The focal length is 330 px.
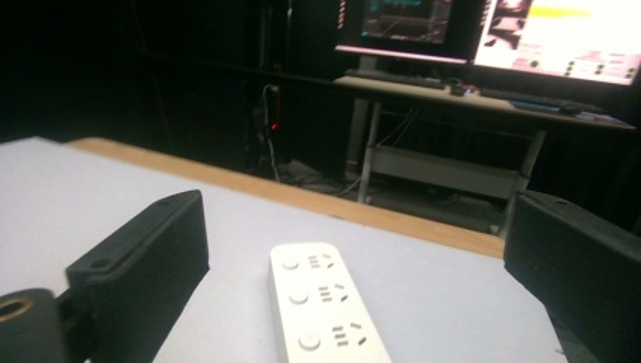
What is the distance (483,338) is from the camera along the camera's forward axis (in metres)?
0.283

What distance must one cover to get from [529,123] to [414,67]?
0.768 metres

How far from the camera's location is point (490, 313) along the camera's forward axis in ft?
1.020

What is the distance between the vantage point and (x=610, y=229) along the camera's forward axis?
71mm

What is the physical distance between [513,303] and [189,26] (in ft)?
5.712

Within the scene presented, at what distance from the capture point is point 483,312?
0.313m

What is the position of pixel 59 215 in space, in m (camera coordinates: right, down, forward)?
(-0.304, 0.040, 0.380)

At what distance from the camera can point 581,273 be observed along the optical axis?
70 mm

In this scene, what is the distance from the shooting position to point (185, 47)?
5.346 ft

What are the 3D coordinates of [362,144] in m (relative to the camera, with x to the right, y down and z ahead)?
(0.292, -0.256, 2.295)

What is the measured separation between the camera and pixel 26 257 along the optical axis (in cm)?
31.0

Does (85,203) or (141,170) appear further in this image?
(141,170)

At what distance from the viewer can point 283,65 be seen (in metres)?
2.203

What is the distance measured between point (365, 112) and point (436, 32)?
0.765 m

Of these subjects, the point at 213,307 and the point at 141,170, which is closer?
the point at 213,307

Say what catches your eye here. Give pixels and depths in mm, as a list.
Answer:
- power strip (321,313): 248 mm

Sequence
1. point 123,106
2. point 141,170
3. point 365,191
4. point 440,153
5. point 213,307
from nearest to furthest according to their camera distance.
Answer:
point 213,307 < point 141,170 < point 123,106 < point 365,191 < point 440,153

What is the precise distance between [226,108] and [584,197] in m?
2.134
